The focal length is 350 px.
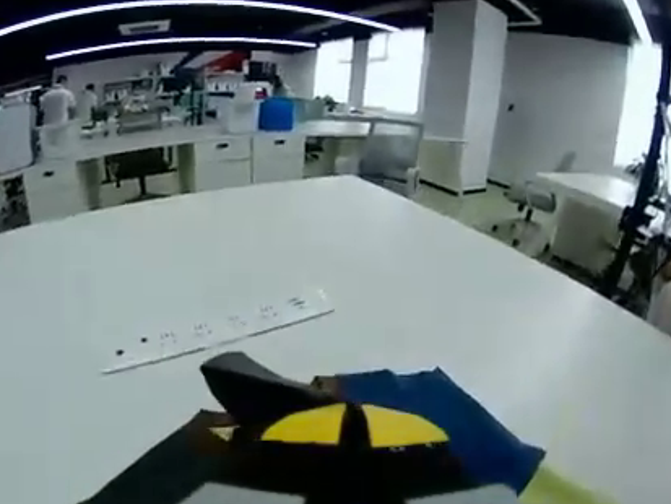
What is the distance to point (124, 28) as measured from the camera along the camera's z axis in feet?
13.155

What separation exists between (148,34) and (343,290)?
6710 mm

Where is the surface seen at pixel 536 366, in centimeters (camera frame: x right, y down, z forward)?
(23.9, 13.4, 34.1)

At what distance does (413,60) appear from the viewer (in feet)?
15.946

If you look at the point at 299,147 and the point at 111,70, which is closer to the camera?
the point at 299,147

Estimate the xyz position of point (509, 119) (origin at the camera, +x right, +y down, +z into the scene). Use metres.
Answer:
(2.449, -1.917, 4.193)

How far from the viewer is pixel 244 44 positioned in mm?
5863

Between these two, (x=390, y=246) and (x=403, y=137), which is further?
(x=403, y=137)

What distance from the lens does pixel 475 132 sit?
3.901 meters

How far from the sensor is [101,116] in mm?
3772

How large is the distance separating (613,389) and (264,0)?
5389 millimetres

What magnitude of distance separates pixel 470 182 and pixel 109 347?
4484 mm

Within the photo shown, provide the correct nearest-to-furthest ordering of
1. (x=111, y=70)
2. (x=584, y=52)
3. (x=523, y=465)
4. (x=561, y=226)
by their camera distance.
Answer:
(x=523, y=465), (x=561, y=226), (x=584, y=52), (x=111, y=70)

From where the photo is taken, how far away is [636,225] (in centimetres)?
55.4

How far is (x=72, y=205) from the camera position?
165.2cm

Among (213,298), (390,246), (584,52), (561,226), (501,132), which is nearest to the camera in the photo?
(213,298)

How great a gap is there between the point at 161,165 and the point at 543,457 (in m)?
3.260

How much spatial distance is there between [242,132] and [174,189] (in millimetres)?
1401

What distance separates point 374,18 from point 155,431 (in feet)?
20.270

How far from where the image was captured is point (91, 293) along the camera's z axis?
1.361 feet

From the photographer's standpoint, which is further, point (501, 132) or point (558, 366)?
point (501, 132)

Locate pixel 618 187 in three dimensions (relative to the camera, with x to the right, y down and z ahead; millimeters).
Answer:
(2333, -567, 2102)

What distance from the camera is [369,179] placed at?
2573 millimetres
